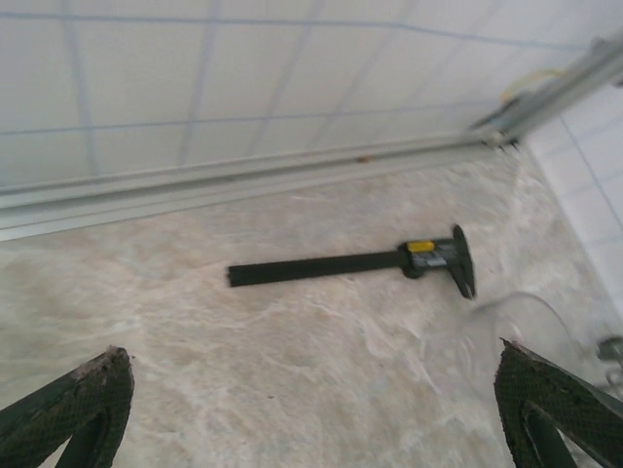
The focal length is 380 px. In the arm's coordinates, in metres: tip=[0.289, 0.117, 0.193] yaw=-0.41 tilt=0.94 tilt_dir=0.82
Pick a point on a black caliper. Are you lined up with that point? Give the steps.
Black caliper: at (350, 263)
Where the gripper would land, going straight down: (199, 382)
Offset right in the image ≈ 0.116 m
Offset up in the image ≈ 0.095 m
Image right, in the arm's axes = (cos(yaw), sin(yaw)) = (cos(-0.41), sin(-0.41)) = (0.917, -0.399)
Image up, in the arm's axes = (-sin(yaw), cos(yaw)) = (0.399, 0.917)
Move = offset right × image right + offset up × image up = 0.116 × (0.917, -0.399) + 0.095 × (0.399, 0.917) = (0.144, 0.041) m
Goal = tip + move = (0.289, 0.117) + (0.144, 0.041) = (0.433, 0.158) m
Distance to move = √(0.144² + 0.041²) = 0.150 m
Lined up (within 0.02 m)? 0.150 ≥ 0.02, so no
